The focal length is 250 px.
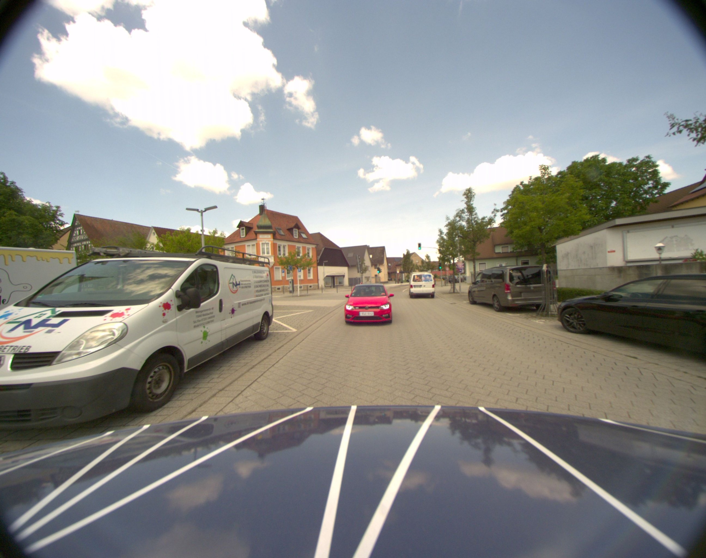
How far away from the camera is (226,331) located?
4592 millimetres

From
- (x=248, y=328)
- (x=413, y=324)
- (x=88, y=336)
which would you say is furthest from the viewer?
(x=413, y=324)

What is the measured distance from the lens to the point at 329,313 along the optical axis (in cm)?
1221

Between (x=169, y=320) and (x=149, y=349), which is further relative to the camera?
(x=169, y=320)

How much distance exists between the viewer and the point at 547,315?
8799 millimetres

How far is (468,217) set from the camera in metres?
15.3

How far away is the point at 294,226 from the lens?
3885cm

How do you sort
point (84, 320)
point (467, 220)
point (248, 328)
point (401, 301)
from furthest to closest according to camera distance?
point (401, 301) → point (467, 220) → point (248, 328) → point (84, 320)

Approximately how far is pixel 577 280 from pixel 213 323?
51.2 ft

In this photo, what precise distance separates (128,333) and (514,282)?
11.0 metres

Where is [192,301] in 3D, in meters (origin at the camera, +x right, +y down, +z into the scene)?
(-2.43, 0.29, 3.72)

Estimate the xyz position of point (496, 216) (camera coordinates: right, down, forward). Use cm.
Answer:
(832, -383, 1449)

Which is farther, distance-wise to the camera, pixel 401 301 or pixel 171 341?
pixel 401 301

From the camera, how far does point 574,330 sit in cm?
625

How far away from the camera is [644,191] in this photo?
89.7ft

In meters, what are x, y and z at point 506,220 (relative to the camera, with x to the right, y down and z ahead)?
(5.32, -2.15, 8.67)

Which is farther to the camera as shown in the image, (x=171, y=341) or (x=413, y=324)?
(x=413, y=324)

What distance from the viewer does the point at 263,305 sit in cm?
638

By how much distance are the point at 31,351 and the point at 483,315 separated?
12.1 meters

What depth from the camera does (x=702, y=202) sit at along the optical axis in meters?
20.7

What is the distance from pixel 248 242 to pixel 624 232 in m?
36.3

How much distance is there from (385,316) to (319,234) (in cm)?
3979

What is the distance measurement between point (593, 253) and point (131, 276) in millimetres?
15981
